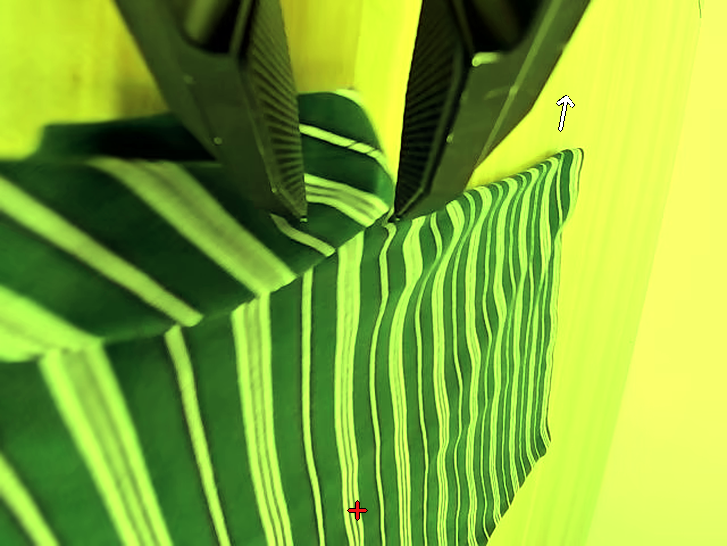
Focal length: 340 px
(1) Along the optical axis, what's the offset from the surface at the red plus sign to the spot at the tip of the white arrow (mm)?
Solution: ~94 mm
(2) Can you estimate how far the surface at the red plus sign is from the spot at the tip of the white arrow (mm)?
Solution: ~294 mm
